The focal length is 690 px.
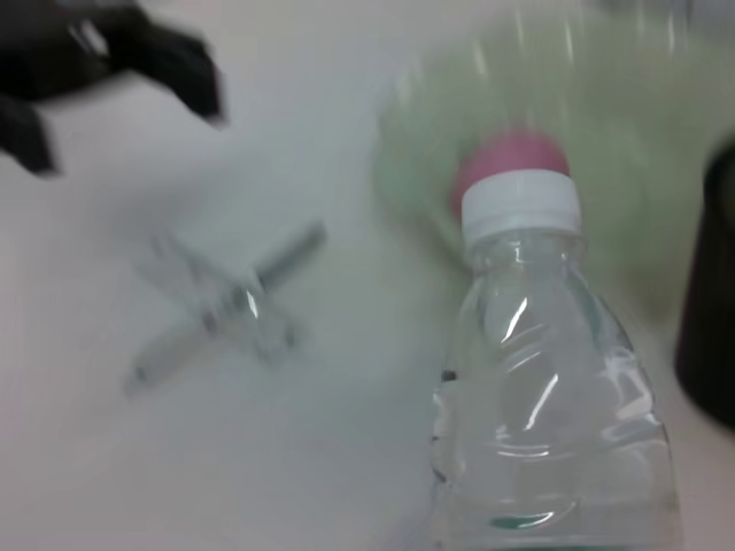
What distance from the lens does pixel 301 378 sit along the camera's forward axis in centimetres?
37.6

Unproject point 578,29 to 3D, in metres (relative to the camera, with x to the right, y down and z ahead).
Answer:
(0.141, -0.173, 0.489)

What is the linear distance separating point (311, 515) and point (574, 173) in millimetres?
274

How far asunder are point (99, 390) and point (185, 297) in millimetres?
74

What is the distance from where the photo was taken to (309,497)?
12.81 inches

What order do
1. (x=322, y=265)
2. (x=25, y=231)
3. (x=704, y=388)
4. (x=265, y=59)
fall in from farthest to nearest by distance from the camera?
(x=265, y=59) > (x=25, y=231) > (x=322, y=265) > (x=704, y=388)

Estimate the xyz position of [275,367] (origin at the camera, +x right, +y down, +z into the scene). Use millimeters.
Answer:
(-55, 50, 385)

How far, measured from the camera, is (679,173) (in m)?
0.423

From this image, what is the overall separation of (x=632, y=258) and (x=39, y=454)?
0.337 m

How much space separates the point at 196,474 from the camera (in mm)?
345

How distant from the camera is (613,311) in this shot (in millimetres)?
371

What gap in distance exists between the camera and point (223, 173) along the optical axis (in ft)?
1.733

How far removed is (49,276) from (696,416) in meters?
0.406

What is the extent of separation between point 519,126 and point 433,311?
15.2 centimetres

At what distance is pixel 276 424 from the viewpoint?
358 mm

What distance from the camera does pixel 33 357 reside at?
42.4cm

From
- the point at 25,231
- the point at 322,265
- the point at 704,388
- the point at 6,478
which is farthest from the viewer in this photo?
the point at 25,231

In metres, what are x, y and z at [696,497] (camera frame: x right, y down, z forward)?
(0.135, 0.092, 0.294)

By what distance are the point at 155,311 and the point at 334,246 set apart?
119 mm

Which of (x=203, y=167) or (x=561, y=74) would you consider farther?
(x=203, y=167)

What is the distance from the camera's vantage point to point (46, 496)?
35.1cm

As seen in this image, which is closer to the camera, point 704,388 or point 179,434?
point 704,388

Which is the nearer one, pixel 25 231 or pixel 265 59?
pixel 25 231
